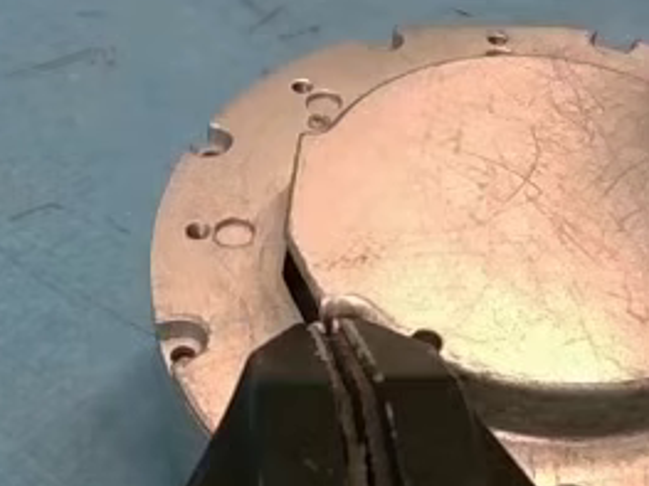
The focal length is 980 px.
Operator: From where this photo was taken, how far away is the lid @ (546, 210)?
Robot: Approximately 0.120 m.
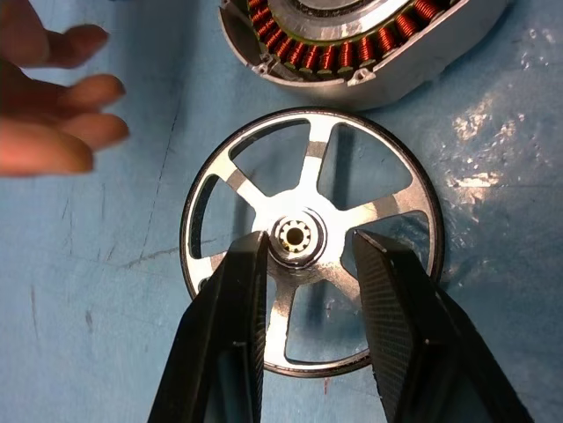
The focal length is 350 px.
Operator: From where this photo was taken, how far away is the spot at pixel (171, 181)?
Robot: Approximately 0.171 m.
